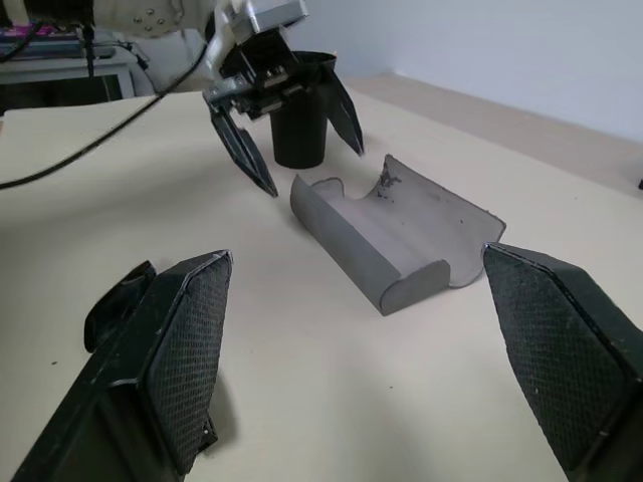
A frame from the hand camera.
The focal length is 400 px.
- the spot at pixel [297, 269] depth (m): 0.29
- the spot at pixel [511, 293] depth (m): 0.09
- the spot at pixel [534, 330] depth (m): 0.08
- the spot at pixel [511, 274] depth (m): 0.09
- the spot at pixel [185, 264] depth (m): 0.09
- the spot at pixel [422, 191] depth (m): 0.36
